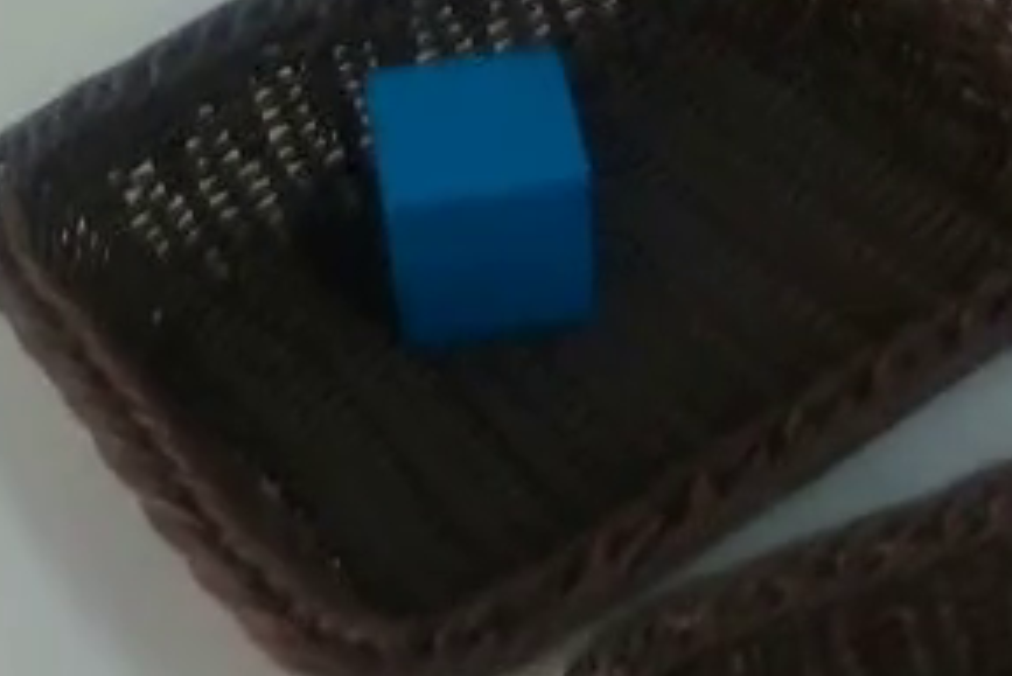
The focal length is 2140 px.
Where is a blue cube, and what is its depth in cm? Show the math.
Pixel: (481, 152)
Opposite edges: (466, 60), (506, 334)
Span in pixels = sqrt((506 - 466)**2 + (334 - 60)**2) = 277 px
Physical span ~ 6.8 cm
Distance = focal length * physical span / span in pixels = 2140 * 6.8 / 277 = 52.5 cm
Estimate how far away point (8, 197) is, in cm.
51.0
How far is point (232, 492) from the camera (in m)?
0.463
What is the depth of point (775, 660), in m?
0.447
